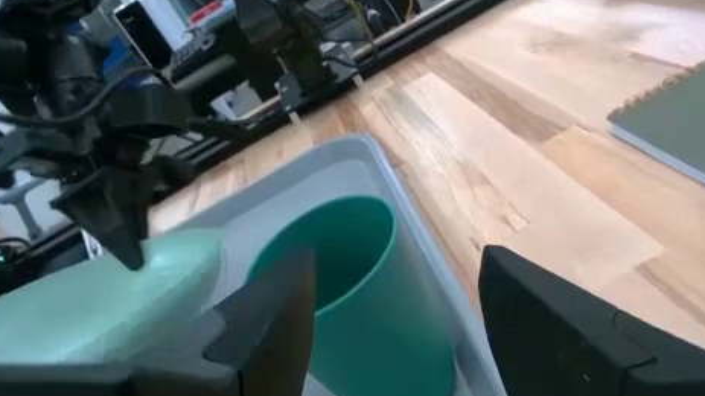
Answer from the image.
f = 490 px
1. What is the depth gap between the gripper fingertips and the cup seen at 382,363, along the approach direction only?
Around 7.8 centimetres
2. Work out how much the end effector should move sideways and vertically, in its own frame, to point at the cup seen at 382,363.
0.3 centimetres to the right, then 9.5 centimetres down
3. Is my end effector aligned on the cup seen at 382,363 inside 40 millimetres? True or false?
False
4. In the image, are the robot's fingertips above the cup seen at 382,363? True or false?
True
